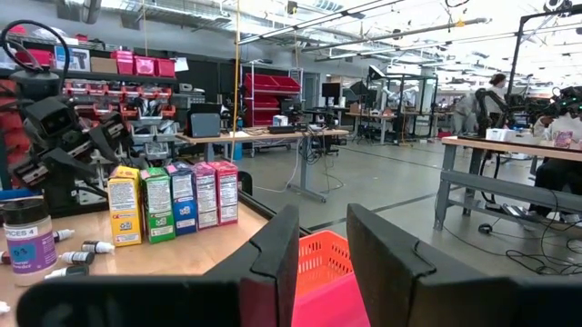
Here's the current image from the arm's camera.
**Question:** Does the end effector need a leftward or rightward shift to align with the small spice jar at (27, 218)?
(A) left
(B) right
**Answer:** A

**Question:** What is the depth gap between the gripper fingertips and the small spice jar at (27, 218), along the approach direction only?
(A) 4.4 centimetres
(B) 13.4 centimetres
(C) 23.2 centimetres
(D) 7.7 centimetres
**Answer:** C

